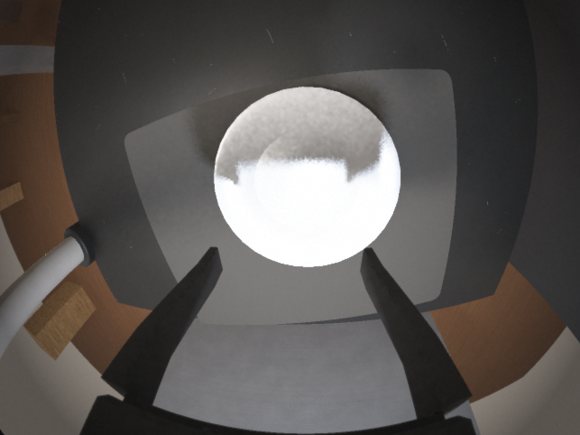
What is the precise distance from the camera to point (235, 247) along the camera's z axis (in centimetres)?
30.0

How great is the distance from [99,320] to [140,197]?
8.619ft

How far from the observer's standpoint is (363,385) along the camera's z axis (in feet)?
1.471

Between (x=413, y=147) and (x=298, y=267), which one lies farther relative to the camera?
(x=298, y=267)

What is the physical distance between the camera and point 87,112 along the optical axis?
0.763ft

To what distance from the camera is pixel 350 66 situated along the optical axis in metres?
0.198

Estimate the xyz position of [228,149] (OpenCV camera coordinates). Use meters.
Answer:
(-0.065, -0.072, 0.231)

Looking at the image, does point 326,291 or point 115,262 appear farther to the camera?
point 115,262

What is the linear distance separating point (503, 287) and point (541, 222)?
1438mm

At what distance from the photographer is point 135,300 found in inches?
15.14

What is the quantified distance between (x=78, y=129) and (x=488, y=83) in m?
0.601

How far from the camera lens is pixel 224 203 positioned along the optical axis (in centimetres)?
25.7

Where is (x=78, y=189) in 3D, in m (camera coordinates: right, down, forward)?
(-0.382, -0.046, 0.290)

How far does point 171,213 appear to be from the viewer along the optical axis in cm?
28.8

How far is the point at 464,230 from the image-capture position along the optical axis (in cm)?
26.4

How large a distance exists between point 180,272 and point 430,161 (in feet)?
1.256

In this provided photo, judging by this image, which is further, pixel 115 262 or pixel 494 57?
pixel 115 262

